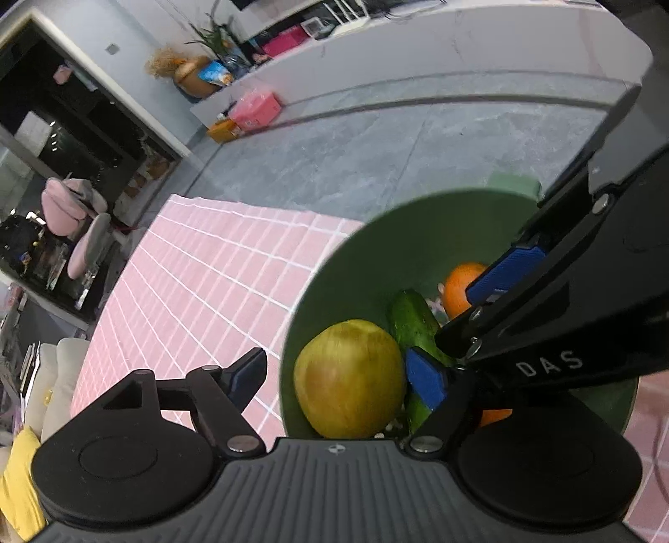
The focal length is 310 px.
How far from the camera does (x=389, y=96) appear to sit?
4.020ft

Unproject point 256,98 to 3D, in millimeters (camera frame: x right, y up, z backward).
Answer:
(-505, 1143, -1703)

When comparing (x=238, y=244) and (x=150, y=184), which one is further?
(x=150, y=184)

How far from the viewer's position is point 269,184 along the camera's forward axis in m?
1.34

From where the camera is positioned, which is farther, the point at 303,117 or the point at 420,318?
the point at 303,117

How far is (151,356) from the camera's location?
1.349 feet

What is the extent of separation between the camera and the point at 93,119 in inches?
89.38

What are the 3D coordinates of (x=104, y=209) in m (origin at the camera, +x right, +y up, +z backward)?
(-1.553, 0.467, -1.634)

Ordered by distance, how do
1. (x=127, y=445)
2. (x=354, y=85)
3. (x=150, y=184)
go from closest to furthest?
(x=127, y=445) < (x=354, y=85) < (x=150, y=184)

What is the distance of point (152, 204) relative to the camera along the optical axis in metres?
2.38

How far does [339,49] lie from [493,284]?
1.57m

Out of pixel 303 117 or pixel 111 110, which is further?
pixel 111 110

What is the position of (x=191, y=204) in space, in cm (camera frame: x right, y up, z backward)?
(-30.9, 15.8, -60.2)

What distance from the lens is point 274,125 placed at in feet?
5.57

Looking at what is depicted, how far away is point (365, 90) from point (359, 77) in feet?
0.28

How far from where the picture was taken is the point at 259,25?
1.48 metres

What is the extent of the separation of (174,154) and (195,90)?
836 millimetres

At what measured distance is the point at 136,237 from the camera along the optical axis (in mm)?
1815

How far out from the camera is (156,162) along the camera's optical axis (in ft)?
9.24

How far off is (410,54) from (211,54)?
1583 mm

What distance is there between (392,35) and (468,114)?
0.54m

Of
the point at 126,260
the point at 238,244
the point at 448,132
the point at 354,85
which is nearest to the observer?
the point at 238,244

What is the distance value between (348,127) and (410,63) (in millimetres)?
445
